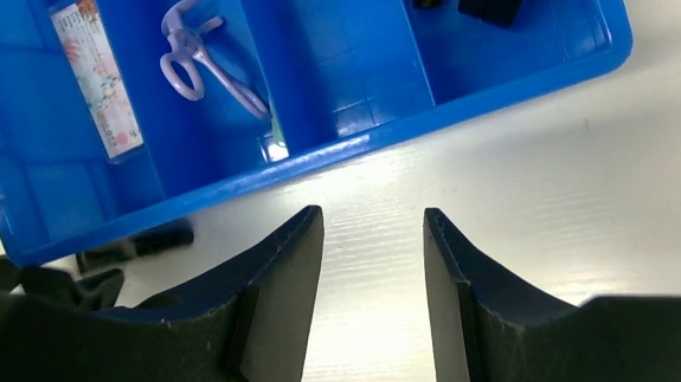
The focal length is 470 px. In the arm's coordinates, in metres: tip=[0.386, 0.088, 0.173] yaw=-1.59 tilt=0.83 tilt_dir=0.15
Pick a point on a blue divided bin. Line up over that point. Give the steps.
Blue divided bin: pixel (361, 72)
Where the gripper would land: (427, 173)
Gap right in the picture ≈ -0.042 m
Gap up in the picture ≈ 0.065 m
Picture right, in the arm's axes = (cos(yaw), sin(yaw)) = (cos(-1.59), sin(-1.59)) = (-0.019, -1.000)
Picture up, in the arm's axes = (-sin(yaw), cos(yaw)) = (1.000, -0.019)
Move = gap right * picture right + gap up * picture up = -0.042 * (-0.019, -1.000) + 0.065 * (1.000, -0.019) = (0.066, 0.041) m
New position = tip + move = (0.386, 0.088) + (0.066, 0.041) = (0.452, 0.129) m
Length of the move = sqrt(0.066^2 + 0.041^2) = 0.078 m
Lined up to begin with (within 0.02 m)? 0.078 >= 0.02, so no
